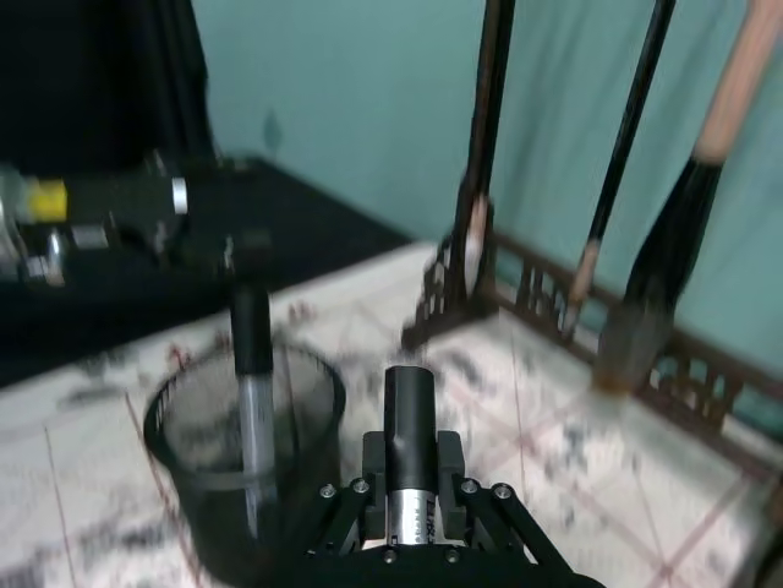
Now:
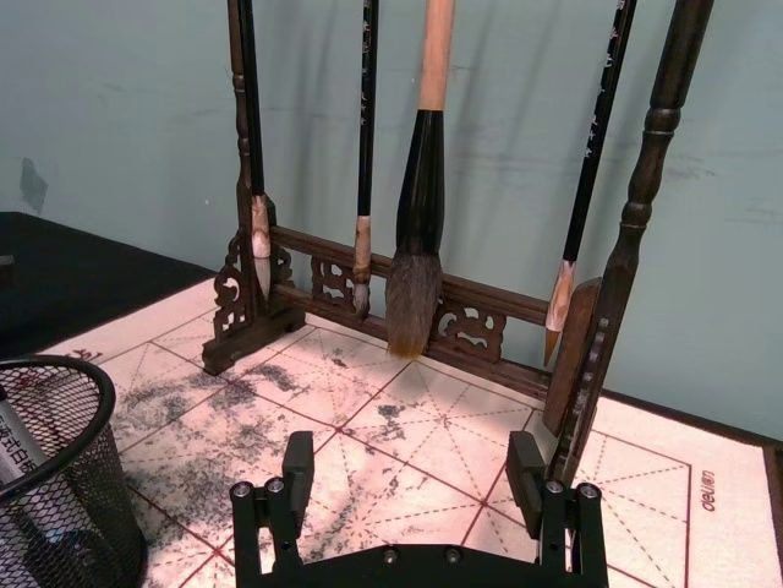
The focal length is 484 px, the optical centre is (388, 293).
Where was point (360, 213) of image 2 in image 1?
[591, 236]
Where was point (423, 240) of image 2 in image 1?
[661, 291]
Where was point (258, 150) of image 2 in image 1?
[491, 155]
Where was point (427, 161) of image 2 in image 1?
[689, 210]
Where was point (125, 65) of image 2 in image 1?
[365, 30]
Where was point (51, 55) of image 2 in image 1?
[303, 17]
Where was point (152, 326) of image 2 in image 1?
[359, 290]
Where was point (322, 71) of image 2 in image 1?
[567, 54]
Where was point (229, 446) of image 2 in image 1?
hidden
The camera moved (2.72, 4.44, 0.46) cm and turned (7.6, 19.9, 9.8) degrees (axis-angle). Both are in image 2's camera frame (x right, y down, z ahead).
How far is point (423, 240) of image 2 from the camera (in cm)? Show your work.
Match in image 1: (661, 291)
Lens distortion: small
Without the rotation = (661, 291) rotated by (-7.6, -19.9, -9.8) degrees = (472, 324)
Parallax in y = 324 - 240 = 84 px
Pixels from centre = 324 - 293 = 31 px
Depth = (focal length * move down - pixels from centre * move ahead) / parallax = (484 * 4.44 - 31 * 0.46) / 84 = (2148.96 - 14.26) / 84 = 2134.7 / 84 = 25.4 cm
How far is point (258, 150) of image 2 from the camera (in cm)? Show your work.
Match in image 1: (491, 155)
Lens distortion: small
Without the rotation = (491, 155) rotated by (-7.6, -19.9, -9.8) degrees = (302, 222)
Parallax in y = 222 - 150 = 72 px
Pixels from centre = 222 - 293 = -71 px
Depth = (focal length * move down - pixels from centre * move ahead) / parallax = (484 * 4.44 - (-71) * 0.46) / 72 = (2148.96 - (-32.66)) / 72 = 2181.62 / 72 = 30.3 cm
